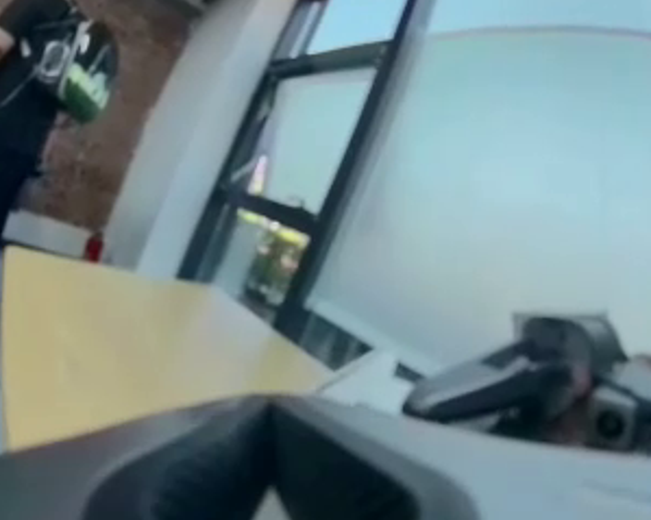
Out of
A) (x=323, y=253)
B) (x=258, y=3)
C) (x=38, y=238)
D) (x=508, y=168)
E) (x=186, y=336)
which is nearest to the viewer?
(x=186, y=336)

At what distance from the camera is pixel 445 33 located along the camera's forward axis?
1242mm

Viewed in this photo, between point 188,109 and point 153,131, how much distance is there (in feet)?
1.947

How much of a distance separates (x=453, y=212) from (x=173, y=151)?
5.359 ft

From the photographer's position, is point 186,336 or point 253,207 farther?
point 253,207

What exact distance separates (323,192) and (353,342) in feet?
2.317

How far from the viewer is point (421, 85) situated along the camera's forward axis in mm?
1278

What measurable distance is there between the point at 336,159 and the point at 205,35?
1.659m

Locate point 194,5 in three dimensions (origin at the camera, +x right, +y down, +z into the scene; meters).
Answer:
(-1.082, -2.258, 2.246)

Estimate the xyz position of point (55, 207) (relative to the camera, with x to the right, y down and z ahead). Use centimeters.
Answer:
(-218.1, -39.8, 209.9)

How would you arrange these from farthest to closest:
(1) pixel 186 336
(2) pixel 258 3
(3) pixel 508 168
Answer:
(2) pixel 258 3
(3) pixel 508 168
(1) pixel 186 336

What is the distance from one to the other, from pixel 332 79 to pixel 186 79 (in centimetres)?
120.2

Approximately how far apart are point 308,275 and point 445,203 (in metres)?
0.575

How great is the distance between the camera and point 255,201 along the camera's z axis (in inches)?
67.07

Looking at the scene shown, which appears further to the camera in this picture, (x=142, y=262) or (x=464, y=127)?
(x=142, y=262)

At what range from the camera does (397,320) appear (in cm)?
117.7

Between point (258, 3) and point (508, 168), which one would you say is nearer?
point (508, 168)

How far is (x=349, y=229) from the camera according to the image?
1.346 m

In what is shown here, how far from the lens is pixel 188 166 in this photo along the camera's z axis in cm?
174.2

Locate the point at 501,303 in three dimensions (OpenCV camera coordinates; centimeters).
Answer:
(54.8, 13.9, 98.9)

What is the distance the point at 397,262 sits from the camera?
1.218 metres

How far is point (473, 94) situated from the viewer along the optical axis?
114.1 centimetres

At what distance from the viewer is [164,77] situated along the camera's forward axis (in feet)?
7.768
